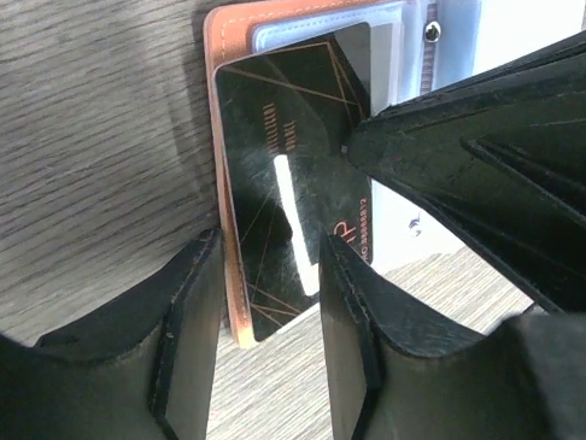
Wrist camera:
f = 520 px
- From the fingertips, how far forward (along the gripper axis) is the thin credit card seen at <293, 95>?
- 0.028 m
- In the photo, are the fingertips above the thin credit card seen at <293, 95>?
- No
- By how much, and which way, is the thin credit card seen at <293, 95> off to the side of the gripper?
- Right by 0.008 m
